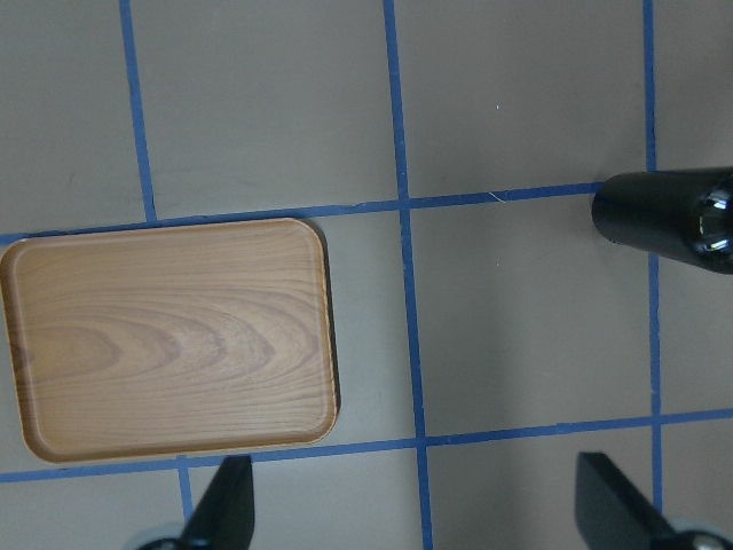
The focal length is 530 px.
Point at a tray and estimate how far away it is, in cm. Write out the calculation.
Pixel: (174, 340)
Edges: (11, 353), (329, 328)
Size in pixels = √((329 − 11)² + (353 − 328)²) = 319 px
Physical size ≈ 31.1 cm
Distance from the camera = focal length × physical size ÷ size in pixels = 530 × 31.1 ÷ 319 = 51.7 cm
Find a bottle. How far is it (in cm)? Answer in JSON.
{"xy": [672, 214], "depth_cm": 37.2}
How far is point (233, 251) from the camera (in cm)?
51.4
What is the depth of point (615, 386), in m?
0.540
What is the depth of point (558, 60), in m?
0.503
